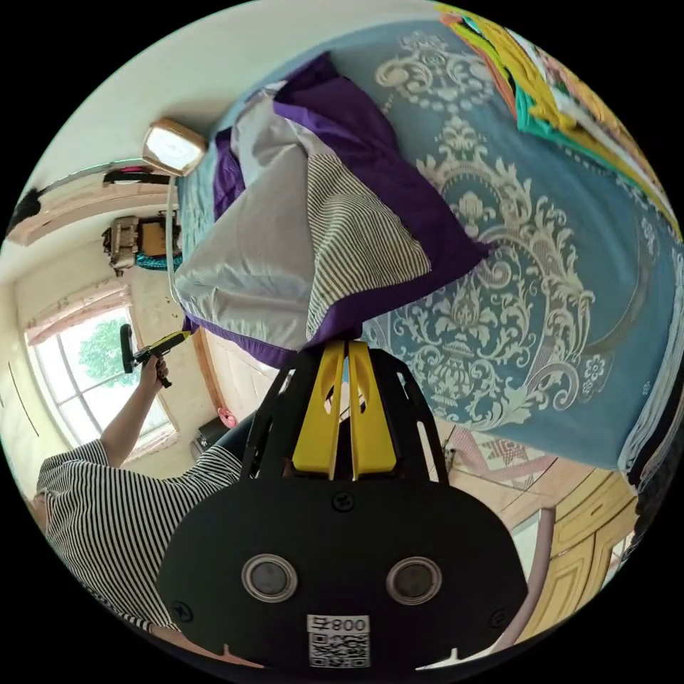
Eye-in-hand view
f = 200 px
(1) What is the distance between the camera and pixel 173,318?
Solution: It's 87.6 in away.
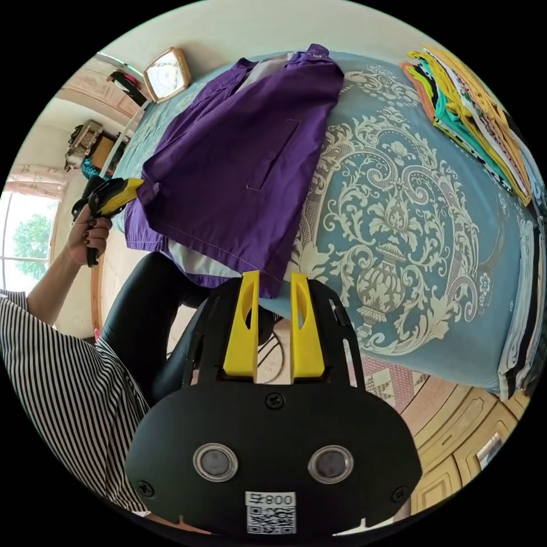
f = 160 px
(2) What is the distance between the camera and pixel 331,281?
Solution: It's 7.3 in away.
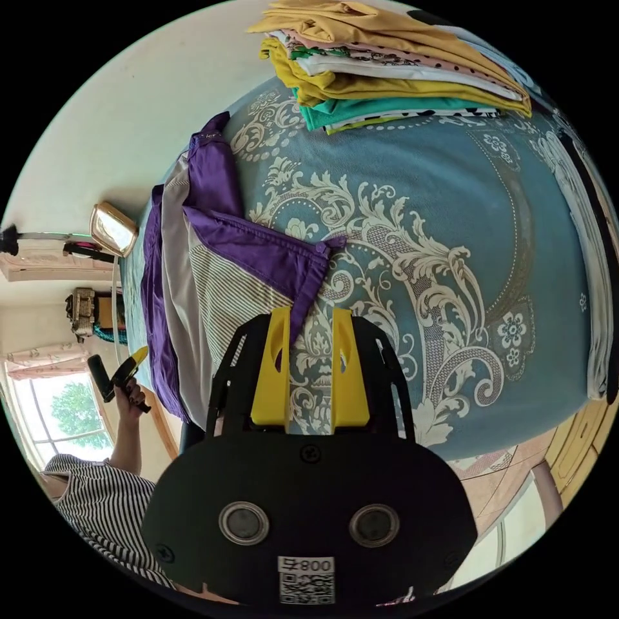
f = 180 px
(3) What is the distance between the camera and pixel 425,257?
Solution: It's 5.6 in away.
